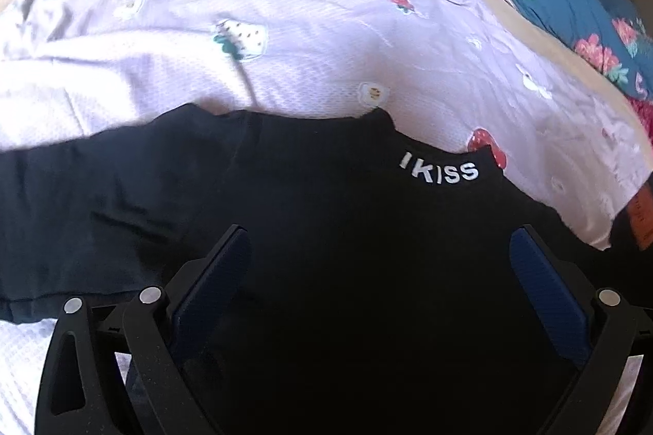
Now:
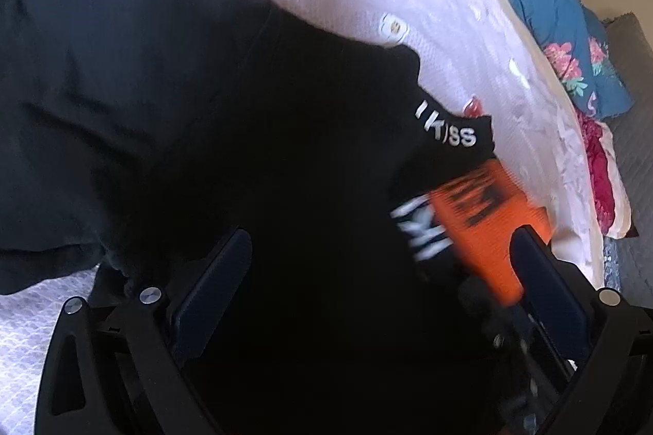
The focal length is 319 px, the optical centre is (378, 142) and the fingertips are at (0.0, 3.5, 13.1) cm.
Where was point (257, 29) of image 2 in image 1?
[238, 135]
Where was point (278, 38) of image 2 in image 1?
[257, 138]
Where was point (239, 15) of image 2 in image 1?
[221, 130]
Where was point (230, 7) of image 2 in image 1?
[213, 127]
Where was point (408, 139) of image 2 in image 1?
[400, 188]
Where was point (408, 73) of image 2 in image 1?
[383, 132]
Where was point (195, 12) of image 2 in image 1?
[189, 137]
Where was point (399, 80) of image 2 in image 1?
[375, 141]
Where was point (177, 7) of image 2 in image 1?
[176, 137]
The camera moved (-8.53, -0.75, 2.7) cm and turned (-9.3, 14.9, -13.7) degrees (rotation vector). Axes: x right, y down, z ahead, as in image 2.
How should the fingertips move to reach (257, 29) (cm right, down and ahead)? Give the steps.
Match in image 1: (238, 135)
Lens distortion: large, but it has little effect on this depth
With the camera's turn undone = (238, 135) rotated by (9.3, -14.9, 13.7) degrees = (132, 26)
Parallax in x = 132 - 257 = -125 px
Pixels from centre = 132 - 378 = -246 px
Depth = (focal length * move right - pixels from centre * move ahead) / parallax = (319 * (-8.53) - (-246) * 2.7) / (-125) = (-2721.07 - (-664.2)) / (-125) = -2056.87 / (-125) = 16.5 cm
Right of the camera ≈ -7.0 cm
Down from the camera ≈ -6.5 cm
Offset = (right, down, depth) - fingertips = (-7.0, -6.5, 16.5) - (0.0, 3.5, 13.1) = (-7.0, -10.0, 3.4) cm
Between the fingers? no
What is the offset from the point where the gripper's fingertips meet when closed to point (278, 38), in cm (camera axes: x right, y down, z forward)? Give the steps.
Match in image 1: (257, 138)
Lens distortion: small
With the camera's turn undone = (257, 138) rotated by (9.3, -14.9, 13.7) degrees = (157, 36)
Parallax in x = 157 - 278 = -121 px
Pixels from centre = 157 - 378 = -221 px
Depth = (focal length * move right - pixels from centre * move ahead) / parallax = (319 * (-8.53) - (-221) * 2.7) / (-121) = (-2721.07 - (-596.7)) / (-121) = -2124.37 / (-121) = 17.6 cm
Right of the camera ≈ -5.9 cm
Down from the camera ≈ -6.2 cm
Offset = (right, down, depth) - fingertips = (-5.9, -6.2, 17.6) - (0.0, 3.5, 13.1) = (-5.9, -9.7, 4.5) cm
Between the fingers? no
